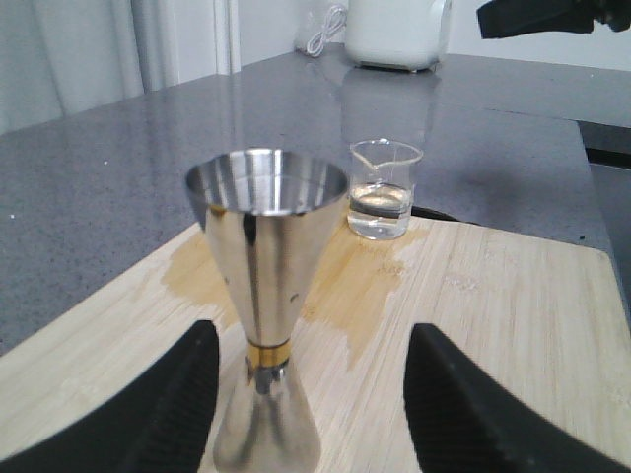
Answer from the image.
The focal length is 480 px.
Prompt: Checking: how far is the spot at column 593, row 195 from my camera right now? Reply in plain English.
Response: Around 48.7cm.

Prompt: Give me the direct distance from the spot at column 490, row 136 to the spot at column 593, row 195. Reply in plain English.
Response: Best guess: 18.9cm.

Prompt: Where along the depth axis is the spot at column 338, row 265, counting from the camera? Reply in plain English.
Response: 31.2cm, roughly.

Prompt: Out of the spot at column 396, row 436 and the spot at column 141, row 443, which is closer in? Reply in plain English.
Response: the spot at column 141, row 443

